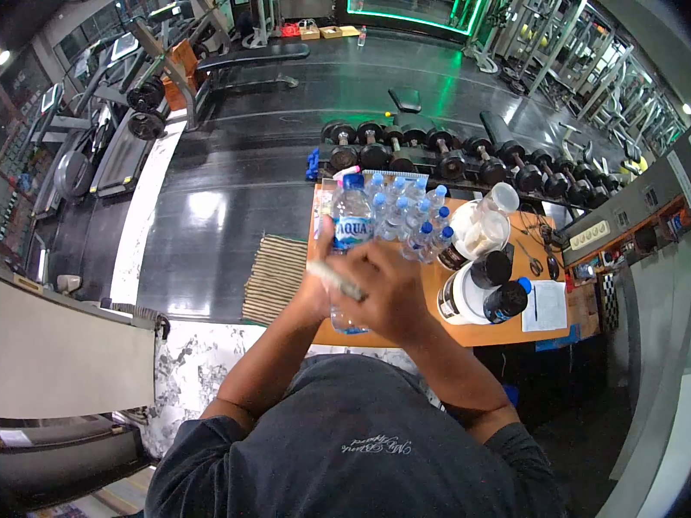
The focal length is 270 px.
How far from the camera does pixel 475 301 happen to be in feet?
2.313

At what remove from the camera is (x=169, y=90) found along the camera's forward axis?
194.8cm

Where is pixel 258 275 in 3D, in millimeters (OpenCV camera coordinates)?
(-591, 111, 1746)

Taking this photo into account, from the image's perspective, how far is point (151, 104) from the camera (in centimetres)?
172.6

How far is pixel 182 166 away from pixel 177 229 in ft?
2.365

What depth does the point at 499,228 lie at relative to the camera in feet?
2.486

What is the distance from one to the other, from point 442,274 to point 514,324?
36.9cm

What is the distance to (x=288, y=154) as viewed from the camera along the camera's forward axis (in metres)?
2.188

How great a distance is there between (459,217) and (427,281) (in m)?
0.287

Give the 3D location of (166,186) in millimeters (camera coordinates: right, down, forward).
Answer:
(-1638, -669, 1984)

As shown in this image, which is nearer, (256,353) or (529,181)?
(256,353)

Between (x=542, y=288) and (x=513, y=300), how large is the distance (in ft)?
1.942

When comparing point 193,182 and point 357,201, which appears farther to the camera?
point 193,182

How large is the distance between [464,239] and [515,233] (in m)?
0.505

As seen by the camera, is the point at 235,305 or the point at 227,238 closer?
the point at 235,305

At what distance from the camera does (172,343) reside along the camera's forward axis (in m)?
1.525

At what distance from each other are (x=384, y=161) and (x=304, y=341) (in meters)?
0.774

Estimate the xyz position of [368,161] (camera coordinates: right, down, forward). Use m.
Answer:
(0.086, -0.368, 0.955)

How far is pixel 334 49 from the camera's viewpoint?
3.418 m

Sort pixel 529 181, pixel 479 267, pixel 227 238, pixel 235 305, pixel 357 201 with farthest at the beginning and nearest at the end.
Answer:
pixel 227 238 → pixel 235 305 → pixel 529 181 → pixel 479 267 → pixel 357 201

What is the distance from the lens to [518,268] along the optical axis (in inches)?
39.27

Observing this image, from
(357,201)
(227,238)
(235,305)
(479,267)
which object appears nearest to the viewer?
(357,201)

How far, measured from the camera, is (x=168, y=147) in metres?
2.169
